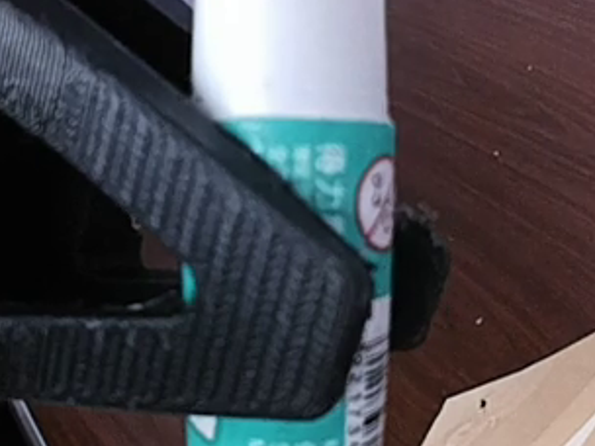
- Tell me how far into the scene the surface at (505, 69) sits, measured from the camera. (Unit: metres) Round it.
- Roughly 0.57 m from the viewpoint.
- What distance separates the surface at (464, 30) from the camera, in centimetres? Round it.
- Roughly 62 cm from the viewpoint.
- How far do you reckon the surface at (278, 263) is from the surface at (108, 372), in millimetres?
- roughly 21 mm
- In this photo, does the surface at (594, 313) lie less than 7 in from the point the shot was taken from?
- No.
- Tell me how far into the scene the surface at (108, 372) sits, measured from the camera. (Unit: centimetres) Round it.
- It's roughly 6 cm from the lens.
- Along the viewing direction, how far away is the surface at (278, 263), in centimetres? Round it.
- I'd estimate 6 cm.
